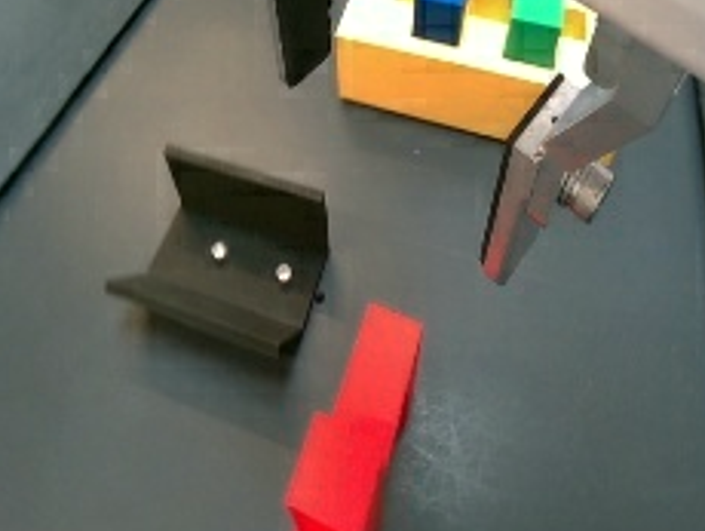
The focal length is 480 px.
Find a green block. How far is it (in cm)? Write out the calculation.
Location: (537, 7)
Edges: (513, 14), (561, 23)
Size in pixels = √((561 − 513)² + (23 − 14)²) = 49 px
Physical size ≈ 3.5 cm
Distance from the camera = focal length × physical size / size in pixels = 480 × 3.5 / 49 = 34.3 cm
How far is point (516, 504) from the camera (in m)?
0.277
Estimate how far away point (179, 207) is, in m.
0.375
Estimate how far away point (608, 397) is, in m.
0.304
